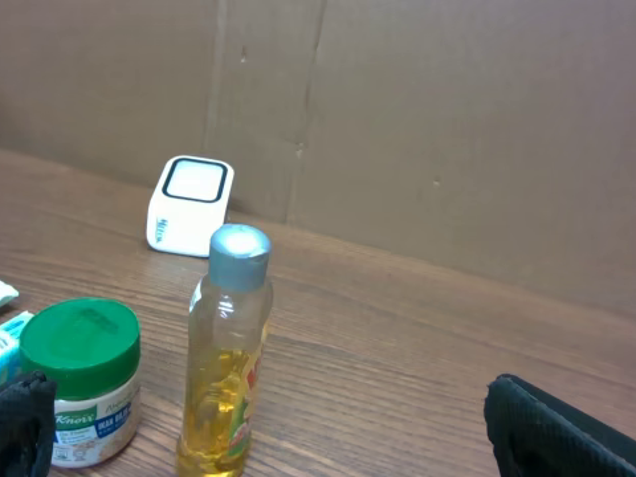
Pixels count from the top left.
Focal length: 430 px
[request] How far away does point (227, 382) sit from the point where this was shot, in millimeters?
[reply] Estimated at 230 mm.
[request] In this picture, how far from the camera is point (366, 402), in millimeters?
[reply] That's 355 mm.
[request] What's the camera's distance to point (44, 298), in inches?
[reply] Roughly 15.1 in.
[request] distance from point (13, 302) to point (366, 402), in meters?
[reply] Straight line: 0.326 m.
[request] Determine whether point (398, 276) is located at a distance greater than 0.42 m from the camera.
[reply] yes
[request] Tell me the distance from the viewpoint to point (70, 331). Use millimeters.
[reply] Looks like 239 mm.
